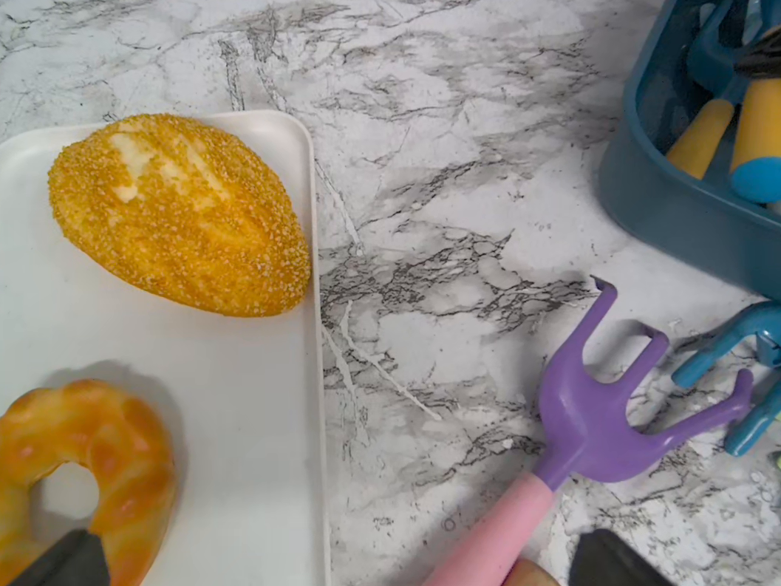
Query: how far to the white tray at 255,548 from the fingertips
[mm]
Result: 154 mm
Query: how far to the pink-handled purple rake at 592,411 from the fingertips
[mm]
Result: 183 mm
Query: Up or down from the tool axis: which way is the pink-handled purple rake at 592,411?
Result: down
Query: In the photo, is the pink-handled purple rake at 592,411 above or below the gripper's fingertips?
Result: above
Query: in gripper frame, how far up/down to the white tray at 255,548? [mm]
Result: 122 mm down
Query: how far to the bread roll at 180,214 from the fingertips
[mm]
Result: 184 mm
